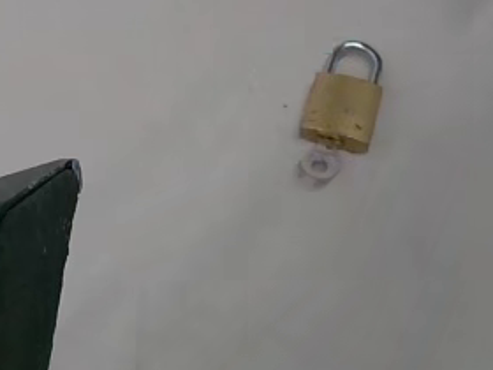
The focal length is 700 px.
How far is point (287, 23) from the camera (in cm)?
24.5
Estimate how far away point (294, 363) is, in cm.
18.7
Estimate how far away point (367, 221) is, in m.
0.209
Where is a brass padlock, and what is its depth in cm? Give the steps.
Pixel: (344, 103)
Opposite edges: (313, 86), (379, 103)
Size in the image = √((379 − 313)² + (103 − 86)²) = 68 px
True size ≈ 2.2 cm
Depth = focal length × true size / size in the image = 700 × 2.2 / 68 = 22.6 cm
